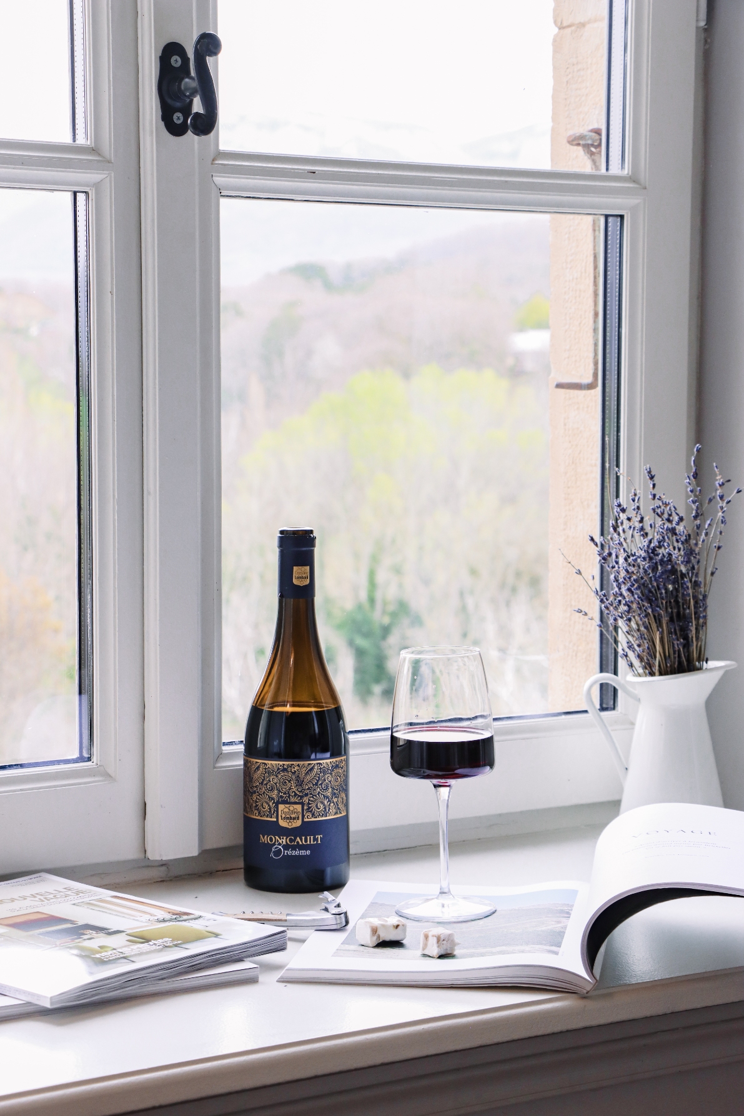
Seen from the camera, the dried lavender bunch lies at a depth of 5 feet.
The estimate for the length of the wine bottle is 1 foot.
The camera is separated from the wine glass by 4 feet.
